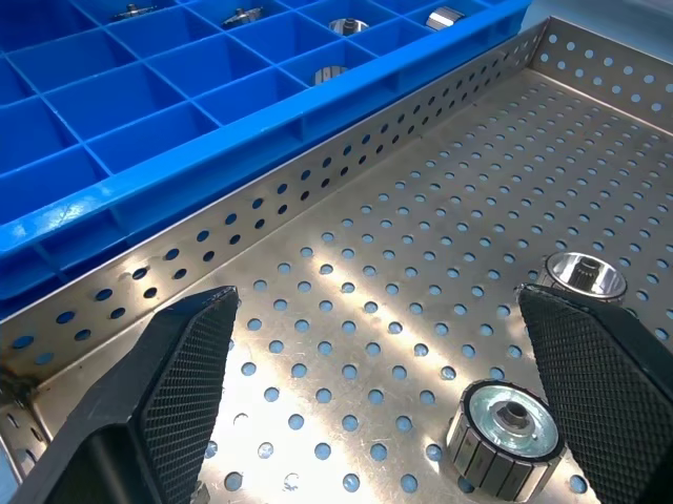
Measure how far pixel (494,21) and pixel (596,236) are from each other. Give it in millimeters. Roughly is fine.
About 170 mm.
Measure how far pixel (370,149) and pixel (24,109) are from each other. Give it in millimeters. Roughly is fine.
About 195 mm.
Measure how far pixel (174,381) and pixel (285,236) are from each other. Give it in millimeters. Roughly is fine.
About 179 mm.
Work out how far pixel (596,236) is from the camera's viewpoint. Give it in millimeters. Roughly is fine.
About 259 mm.
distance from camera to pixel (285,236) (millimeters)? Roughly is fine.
About 243 mm.
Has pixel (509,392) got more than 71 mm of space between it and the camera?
Yes.
